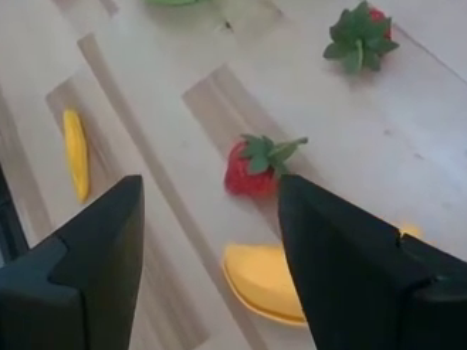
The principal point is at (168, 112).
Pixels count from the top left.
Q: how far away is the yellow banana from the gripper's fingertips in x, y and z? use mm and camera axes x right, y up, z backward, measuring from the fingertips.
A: (33, -62, -112)
